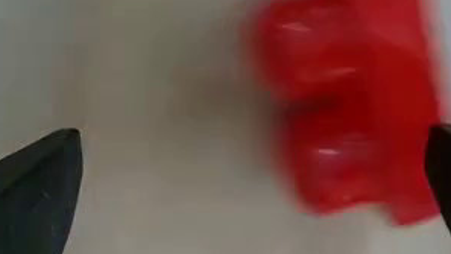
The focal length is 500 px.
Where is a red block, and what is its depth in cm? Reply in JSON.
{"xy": [351, 87], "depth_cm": 11.9}
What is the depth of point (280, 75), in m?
0.117
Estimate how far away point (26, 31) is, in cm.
12.6
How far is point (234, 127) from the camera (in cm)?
14.0
